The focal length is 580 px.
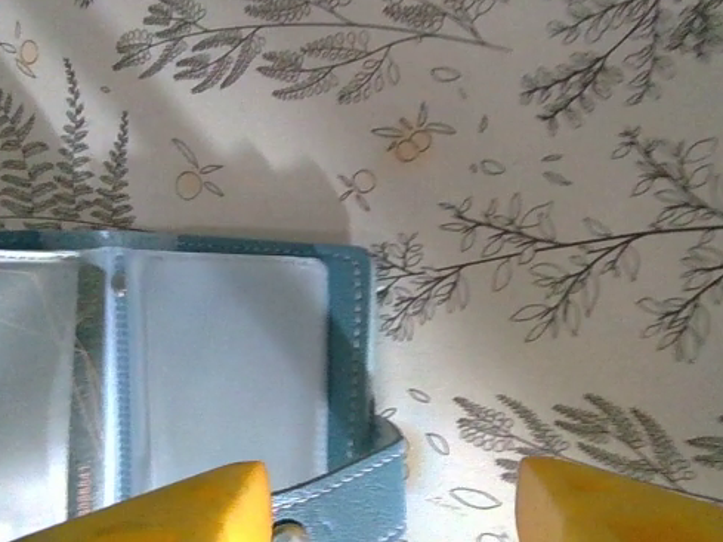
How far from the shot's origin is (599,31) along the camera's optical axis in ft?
0.377

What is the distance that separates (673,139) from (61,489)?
17.5cm

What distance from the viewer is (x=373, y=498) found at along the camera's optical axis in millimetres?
126

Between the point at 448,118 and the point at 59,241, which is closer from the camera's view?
the point at 448,118

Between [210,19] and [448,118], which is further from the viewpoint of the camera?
[210,19]

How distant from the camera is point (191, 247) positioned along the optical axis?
6.10 inches

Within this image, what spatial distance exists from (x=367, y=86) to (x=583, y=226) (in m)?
0.059

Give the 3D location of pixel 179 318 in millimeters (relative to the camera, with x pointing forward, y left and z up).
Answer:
(152, 47, -12)

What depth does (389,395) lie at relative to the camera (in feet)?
0.459

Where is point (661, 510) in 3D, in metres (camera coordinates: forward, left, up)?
(0.070, -0.038, -0.030)

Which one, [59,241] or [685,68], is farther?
[59,241]

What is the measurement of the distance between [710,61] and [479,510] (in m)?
0.107

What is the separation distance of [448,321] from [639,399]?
0.143 feet

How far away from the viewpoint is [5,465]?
0.153 meters

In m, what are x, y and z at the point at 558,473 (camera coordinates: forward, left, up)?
(0.081, -0.028, -0.029)

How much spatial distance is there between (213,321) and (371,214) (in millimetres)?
49

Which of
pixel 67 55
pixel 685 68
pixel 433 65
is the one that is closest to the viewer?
pixel 685 68

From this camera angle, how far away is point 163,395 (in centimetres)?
15.6

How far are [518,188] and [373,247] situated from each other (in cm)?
3.7

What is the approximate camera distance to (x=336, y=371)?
0.453ft

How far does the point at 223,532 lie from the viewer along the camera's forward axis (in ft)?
0.234

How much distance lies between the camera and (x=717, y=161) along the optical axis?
0.354 ft

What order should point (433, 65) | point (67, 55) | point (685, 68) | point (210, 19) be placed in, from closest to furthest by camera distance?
point (685, 68) → point (433, 65) → point (210, 19) → point (67, 55)
